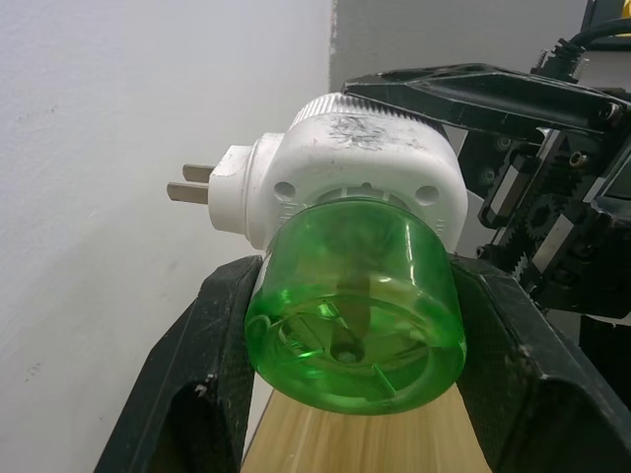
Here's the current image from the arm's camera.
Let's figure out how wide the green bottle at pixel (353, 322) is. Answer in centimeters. 3.9
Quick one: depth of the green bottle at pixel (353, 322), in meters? 0.071
